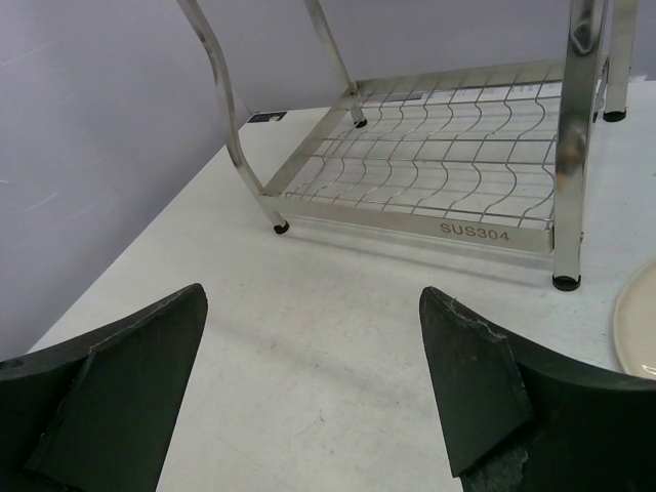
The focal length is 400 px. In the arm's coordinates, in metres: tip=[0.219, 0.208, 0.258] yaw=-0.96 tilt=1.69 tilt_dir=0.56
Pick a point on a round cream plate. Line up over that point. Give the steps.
Round cream plate: at (633, 320)
Going straight down, the gripper lands at: (446, 488)
Gap right in the picture ≈ 0.174 m
Gap up in the picture ≈ 0.099 m
Picture right, in the arm's axes = (cos(yaw), sin(yaw)) = (cos(-0.96), sin(-0.96)) = (0.574, -0.819)
Picture up, in the arm's axes = (-sin(yaw), cos(yaw)) = (0.819, 0.574)
Move = gap right × picture right + gap up × picture up = 0.174 × (0.574, -0.819) + 0.099 × (0.819, 0.574) = (0.181, -0.086) m
Goal = tip + move = (0.219, 0.208) + (0.181, -0.086) = (0.400, 0.122) m
Length of the move = √(0.181² + (-0.086)²) = 0.200 m
Lined up before moving (within 0.02 m)? 0.200 ≥ 0.02, so no
